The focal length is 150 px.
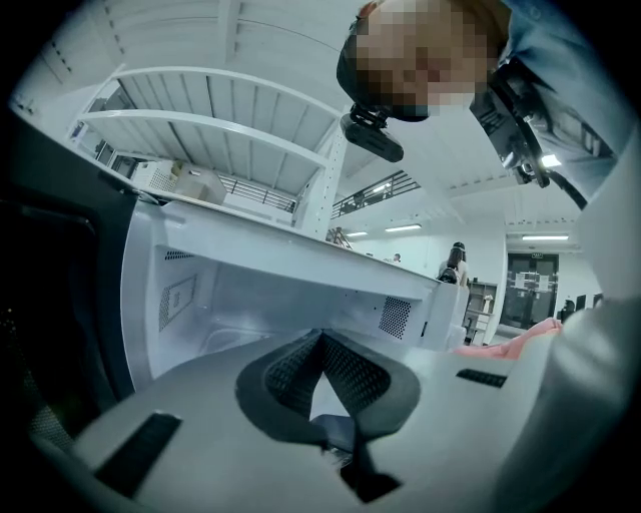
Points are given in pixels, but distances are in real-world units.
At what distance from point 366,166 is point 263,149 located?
4057 millimetres

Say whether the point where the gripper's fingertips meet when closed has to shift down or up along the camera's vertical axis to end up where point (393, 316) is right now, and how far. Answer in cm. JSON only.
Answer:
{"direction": "down", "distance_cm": 3.8}

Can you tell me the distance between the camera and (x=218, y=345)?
237mm

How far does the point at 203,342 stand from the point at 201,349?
0.022 meters

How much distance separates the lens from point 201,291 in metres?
0.248

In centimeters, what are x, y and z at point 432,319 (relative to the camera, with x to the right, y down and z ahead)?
(17.2, 9.5, 19.1)

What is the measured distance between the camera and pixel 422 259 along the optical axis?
357.4cm

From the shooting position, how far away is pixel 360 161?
3804 millimetres

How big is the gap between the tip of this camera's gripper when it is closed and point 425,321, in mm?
173

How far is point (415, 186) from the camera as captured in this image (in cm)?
301.6

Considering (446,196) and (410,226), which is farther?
(410,226)

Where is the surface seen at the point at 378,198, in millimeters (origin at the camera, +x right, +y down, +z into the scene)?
(1739, -1756, 4204)

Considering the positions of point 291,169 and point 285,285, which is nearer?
point 285,285

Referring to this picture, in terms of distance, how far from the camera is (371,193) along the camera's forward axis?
449.9cm

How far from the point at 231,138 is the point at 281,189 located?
0.589 metres

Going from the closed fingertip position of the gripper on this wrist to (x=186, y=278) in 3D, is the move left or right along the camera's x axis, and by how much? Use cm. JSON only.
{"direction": "left", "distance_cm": 21.5}

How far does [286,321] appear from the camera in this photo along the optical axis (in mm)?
362

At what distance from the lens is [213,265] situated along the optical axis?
10.47 inches

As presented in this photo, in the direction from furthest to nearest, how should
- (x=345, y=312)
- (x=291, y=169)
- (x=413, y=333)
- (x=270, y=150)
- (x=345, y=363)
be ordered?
(x=291, y=169), (x=270, y=150), (x=345, y=312), (x=413, y=333), (x=345, y=363)

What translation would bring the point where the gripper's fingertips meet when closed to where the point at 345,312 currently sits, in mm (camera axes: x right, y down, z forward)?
(47, 68, 210)

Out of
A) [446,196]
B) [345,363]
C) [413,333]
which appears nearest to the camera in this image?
[345,363]

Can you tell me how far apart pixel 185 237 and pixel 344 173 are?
5381 millimetres

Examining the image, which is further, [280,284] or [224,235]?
[280,284]

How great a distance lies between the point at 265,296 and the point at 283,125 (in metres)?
1.266

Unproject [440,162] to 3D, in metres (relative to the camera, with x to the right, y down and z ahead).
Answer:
(1.921, -1.515, 1.805)

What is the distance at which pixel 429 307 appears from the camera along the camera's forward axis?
0.190 m

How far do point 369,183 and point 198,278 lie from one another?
5.265m
